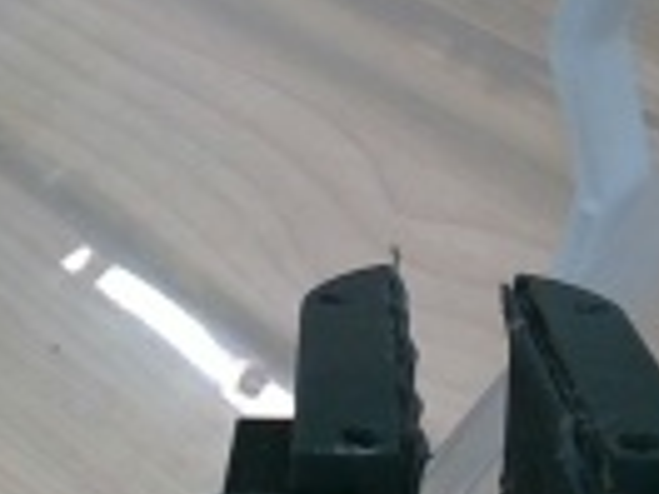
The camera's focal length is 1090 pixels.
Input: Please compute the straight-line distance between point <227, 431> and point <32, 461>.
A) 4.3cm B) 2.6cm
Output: A) 4.3cm
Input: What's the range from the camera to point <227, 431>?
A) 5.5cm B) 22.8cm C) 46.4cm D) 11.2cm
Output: B) 22.8cm
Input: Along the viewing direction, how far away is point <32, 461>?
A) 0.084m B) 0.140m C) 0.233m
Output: C) 0.233m
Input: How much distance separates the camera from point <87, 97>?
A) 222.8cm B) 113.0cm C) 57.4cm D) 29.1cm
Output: D) 29.1cm
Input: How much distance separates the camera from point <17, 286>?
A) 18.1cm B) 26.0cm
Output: B) 26.0cm
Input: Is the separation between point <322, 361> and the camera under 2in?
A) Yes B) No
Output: B) No
